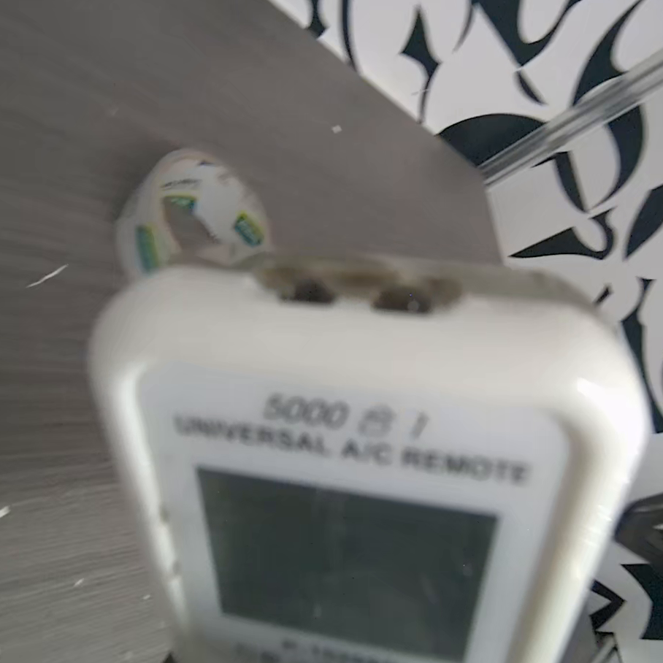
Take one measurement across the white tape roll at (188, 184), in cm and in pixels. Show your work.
Actual span ≈ 9.0 cm
Edges: (119, 218), (259, 200)
Span in the image = √((259 − 119)² + (218 − 200)²) = 141 px
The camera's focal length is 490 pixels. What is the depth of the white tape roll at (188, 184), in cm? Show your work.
Depth = focal length × actual span / span in the image = 490 × 9.0 / 141 = 31.3 cm
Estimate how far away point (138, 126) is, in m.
0.33
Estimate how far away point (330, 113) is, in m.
0.52
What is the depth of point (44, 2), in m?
0.30
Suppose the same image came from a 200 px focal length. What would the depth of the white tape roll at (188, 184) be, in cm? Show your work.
Depth = focal length × actual span / span in the image = 200 × 9.0 / 141 = 12.8 cm
